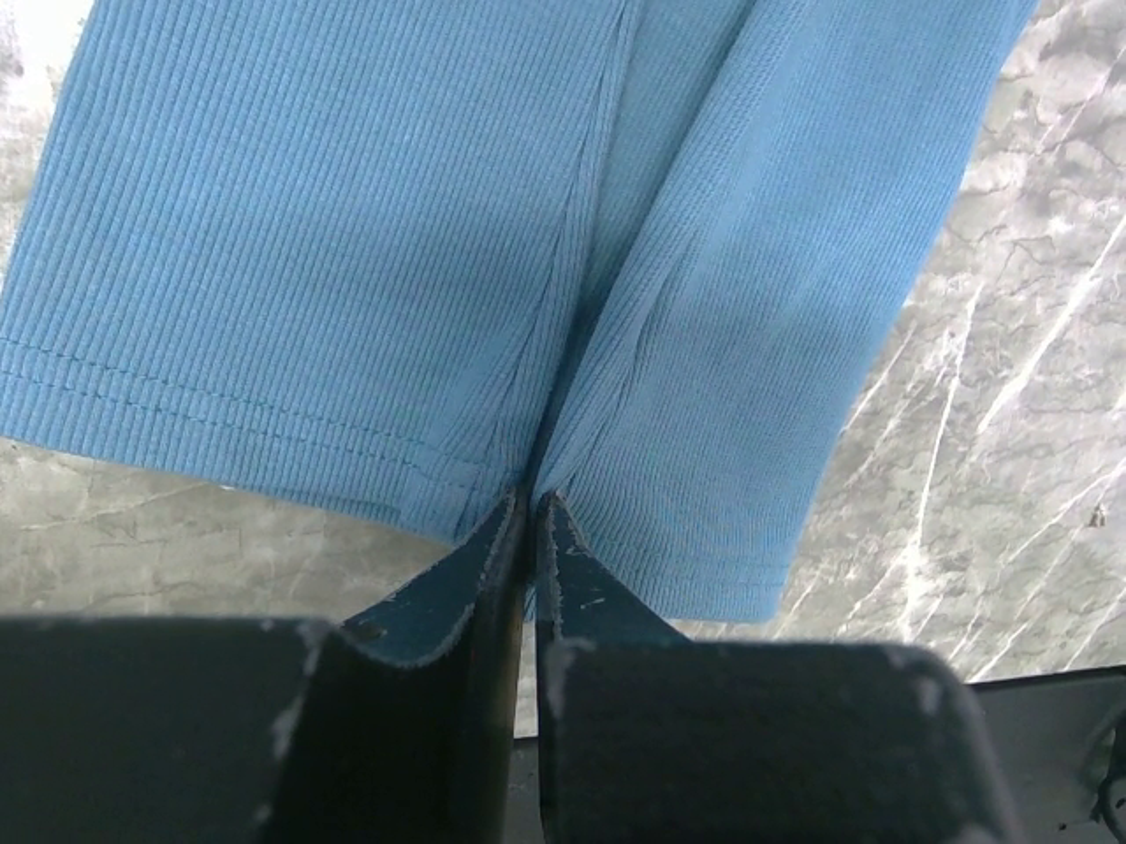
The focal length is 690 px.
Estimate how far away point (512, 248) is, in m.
0.140
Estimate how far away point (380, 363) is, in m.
0.139
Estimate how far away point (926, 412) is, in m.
0.212
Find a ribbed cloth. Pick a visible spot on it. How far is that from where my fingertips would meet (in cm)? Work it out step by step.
Where the fingertips would meet: pixel (533, 508), depth ≈ 14.9 cm
Ribbed cloth: pixel (326, 227), depth ≈ 12.9 cm
Forward = object depth - fingertip depth = 12.9 - 14.9 = -2.0 cm
Right of the fingertips ≈ -3.8 cm
Down from the fingertips ≈ -5.5 cm
Total distance = √(forward² + right² + down²) = √((-2.0)² + (-3.8)² + (-5.5)²) = 7.0 cm
